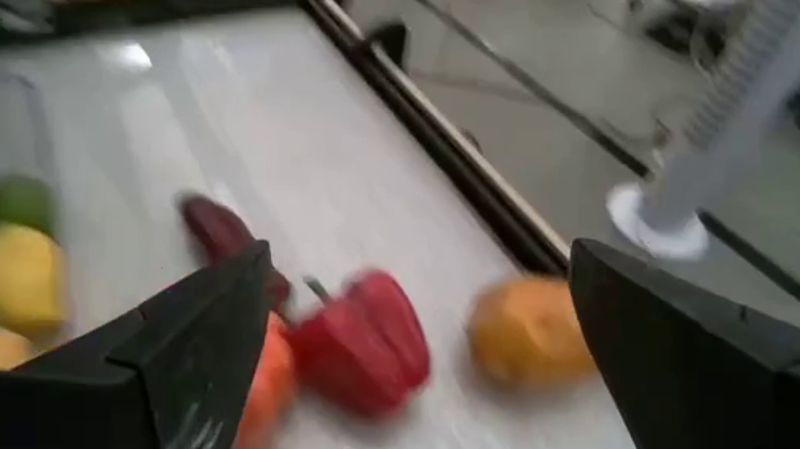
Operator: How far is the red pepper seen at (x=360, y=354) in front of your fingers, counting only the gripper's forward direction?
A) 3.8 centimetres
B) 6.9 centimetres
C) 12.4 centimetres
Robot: C
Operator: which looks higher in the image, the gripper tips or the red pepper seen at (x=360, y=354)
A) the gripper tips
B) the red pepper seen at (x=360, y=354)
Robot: A
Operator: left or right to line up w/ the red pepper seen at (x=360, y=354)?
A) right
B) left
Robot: B
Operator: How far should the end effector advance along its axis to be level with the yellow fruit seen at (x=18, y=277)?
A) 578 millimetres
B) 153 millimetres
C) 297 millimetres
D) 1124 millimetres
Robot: B
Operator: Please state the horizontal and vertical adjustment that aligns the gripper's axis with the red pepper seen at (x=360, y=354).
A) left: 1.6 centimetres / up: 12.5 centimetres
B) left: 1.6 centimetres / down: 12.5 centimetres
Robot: B
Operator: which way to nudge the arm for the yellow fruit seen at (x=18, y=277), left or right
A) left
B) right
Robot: A
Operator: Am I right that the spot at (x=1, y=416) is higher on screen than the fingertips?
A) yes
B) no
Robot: B
